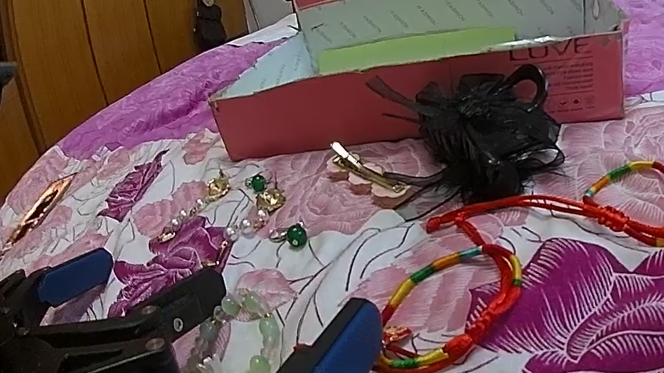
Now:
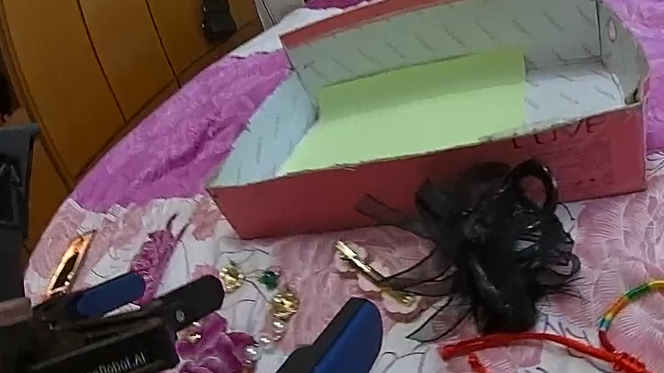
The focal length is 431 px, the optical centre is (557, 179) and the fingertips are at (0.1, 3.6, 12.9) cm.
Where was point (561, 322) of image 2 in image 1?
[546, 194]
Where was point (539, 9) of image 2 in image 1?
out of view
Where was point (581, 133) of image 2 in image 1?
[569, 52]
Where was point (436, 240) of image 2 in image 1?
[432, 130]
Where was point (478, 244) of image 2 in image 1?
[474, 118]
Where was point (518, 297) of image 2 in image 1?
[507, 165]
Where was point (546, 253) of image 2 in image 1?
[534, 141]
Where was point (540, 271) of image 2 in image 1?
[527, 160]
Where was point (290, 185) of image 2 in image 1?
[295, 92]
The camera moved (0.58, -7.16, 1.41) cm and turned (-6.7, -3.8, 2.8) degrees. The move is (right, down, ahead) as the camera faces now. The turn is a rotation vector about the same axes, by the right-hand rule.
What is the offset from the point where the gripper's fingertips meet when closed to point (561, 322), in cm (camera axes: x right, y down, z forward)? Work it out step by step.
Match in image 1: (546, 194)
Lens distortion: small
Without the rotation = (546, 194) rotated by (6.7, 3.8, -2.8) degrees = (574, 143)
Disparity in y = 143 − 322 = -179 px
Pixels from centre = 143 − 179 = -36 px
Depth = (focal length × move down − pixels from centre × move ahead) ÷ disparity = (431 × (-7.16) − (-36) × 1.41) ÷ (-179) = (-3085.96 − (-50.76)) ÷ (-179) = -3035.2 ÷ (-179) = 17.0 cm
Right of the camera ≈ 0.2 cm
Down from the camera ≈ 5.9 cm
From the fingertips = (right, down, depth) − fingertips = (0.2, 5.9, 17.0) − (0.1, 3.6, 12.9) = (0.1, 2.3, 4.1) cm
Is that point where the fingertips would close? no
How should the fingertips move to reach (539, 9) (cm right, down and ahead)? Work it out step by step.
Match in image 1: out of view, so can't triangulate
Estimated depth ≈ 30.5 cm
Right of the camera ≈ -1.3 cm
Down from the camera ≈ -12.8 cm
From the fingertips = (right, down, depth) − fingertips = (-1.3, -12.8, 30.5) − (0.1, 3.6, 12.9) = (-1.4, -16.4, 17.6) cm
Is that point where the fingertips would close? no
